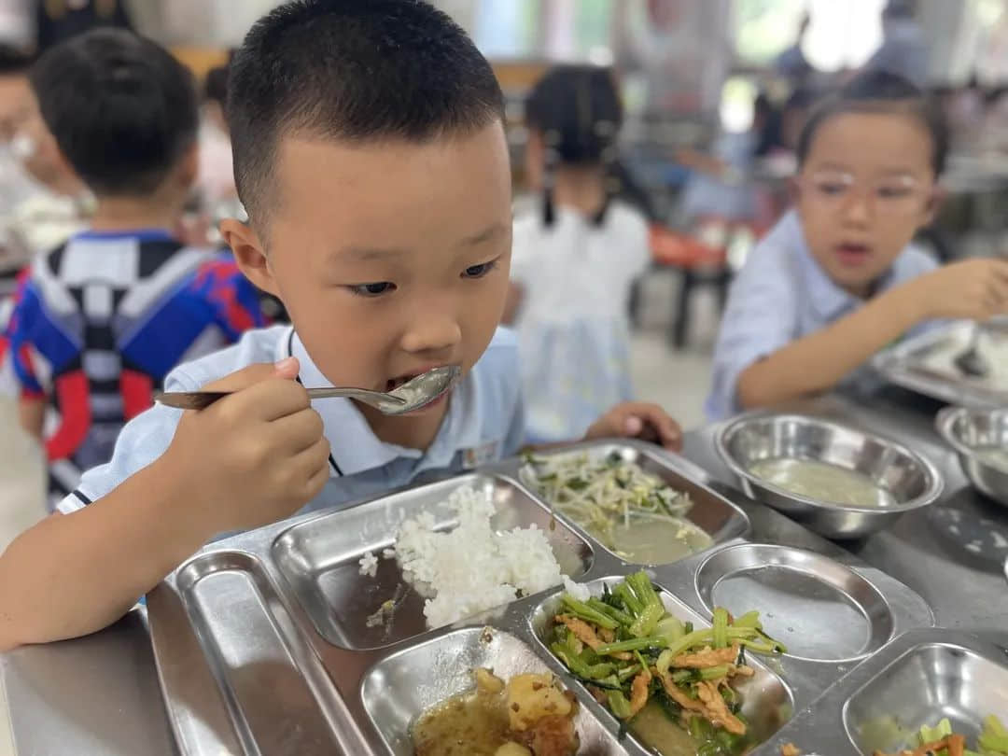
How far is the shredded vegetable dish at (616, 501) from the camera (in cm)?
49.8
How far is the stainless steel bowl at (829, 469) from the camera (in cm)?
54.7
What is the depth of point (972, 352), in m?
0.71
